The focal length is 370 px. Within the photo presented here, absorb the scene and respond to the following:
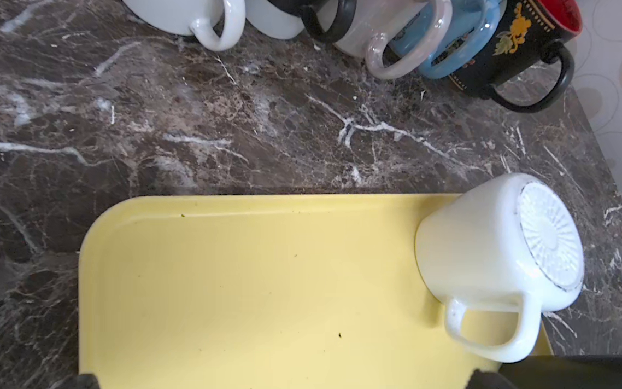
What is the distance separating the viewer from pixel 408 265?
0.31m

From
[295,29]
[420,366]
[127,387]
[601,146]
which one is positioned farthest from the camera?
[601,146]

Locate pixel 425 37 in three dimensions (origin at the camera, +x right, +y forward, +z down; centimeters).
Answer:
(8.9, 29.2, -11.5)

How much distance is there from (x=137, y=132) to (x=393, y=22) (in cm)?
23.3

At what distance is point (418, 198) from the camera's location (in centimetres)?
33.6

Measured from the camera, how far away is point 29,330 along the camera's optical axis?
0.557 feet

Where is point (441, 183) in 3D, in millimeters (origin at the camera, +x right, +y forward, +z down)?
(130, 378, -11)

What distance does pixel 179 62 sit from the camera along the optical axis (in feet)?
0.86

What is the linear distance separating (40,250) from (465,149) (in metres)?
0.40

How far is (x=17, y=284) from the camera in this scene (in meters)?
0.17

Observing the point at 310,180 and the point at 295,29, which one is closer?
the point at 310,180

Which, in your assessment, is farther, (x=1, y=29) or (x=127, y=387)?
(x=1, y=29)

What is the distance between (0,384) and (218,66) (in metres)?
0.22

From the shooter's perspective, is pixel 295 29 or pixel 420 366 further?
pixel 295 29

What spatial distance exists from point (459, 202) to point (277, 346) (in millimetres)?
176

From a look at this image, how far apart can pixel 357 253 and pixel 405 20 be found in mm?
197

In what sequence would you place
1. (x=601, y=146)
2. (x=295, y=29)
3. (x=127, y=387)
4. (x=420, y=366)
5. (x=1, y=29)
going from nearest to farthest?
(x=127, y=387) < (x=1, y=29) < (x=420, y=366) < (x=295, y=29) < (x=601, y=146)

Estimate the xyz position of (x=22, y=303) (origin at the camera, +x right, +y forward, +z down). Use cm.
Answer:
(-14.2, 17.1, 5.0)

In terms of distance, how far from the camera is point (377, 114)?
362 millimetres

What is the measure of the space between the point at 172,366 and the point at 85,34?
0.669ft

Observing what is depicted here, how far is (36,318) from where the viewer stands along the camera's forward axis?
173 mm

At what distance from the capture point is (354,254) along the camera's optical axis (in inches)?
11.25

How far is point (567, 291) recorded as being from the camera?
0.846 ft
